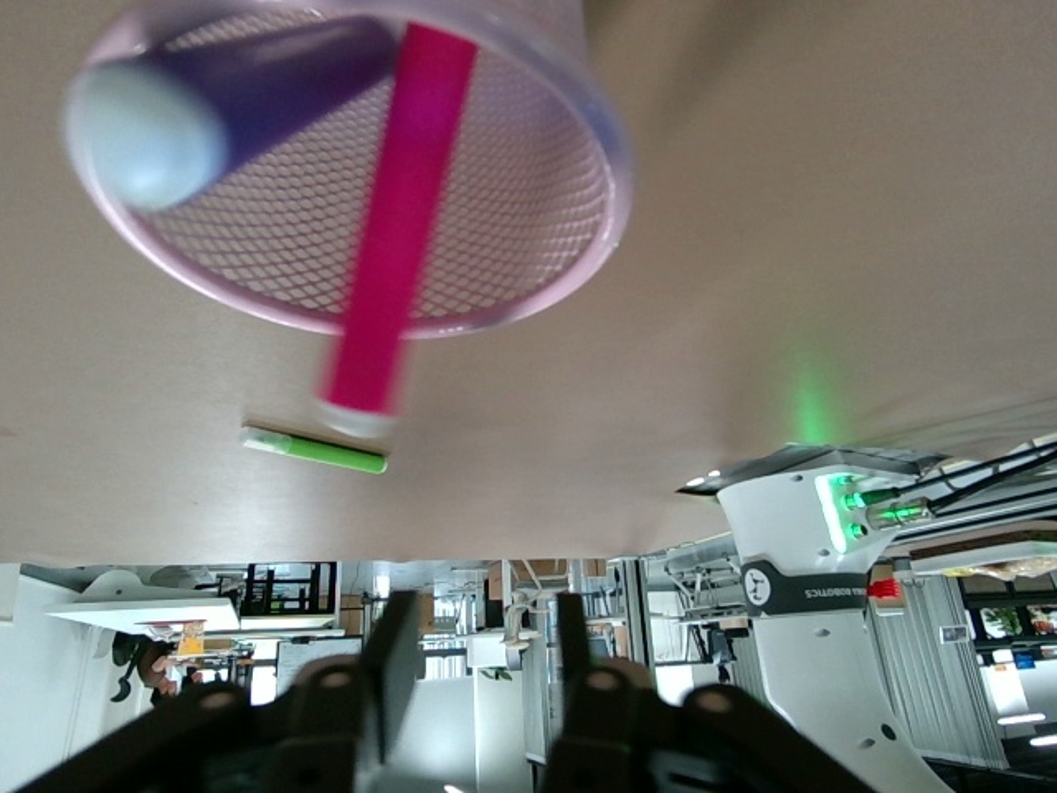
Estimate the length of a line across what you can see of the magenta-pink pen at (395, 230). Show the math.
True size ≈ 1.4 cm
Endpoints: (363, 223), (429, 239)
Size in the image = √((429 − 363)² + (239 − 223)²) = 68 px
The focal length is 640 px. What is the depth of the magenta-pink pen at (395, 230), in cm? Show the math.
Depth = focal length × true size / size in the image = 640 × 1.4 / 68 = 13.2 cm
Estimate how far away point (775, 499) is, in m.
0.659
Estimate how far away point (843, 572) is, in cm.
63.0
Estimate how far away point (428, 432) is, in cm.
51.2
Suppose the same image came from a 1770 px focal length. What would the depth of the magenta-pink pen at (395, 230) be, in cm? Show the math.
Depth = focal length × true size / size in the image = 1770 × 1.4 / 68 = 36.4 cm
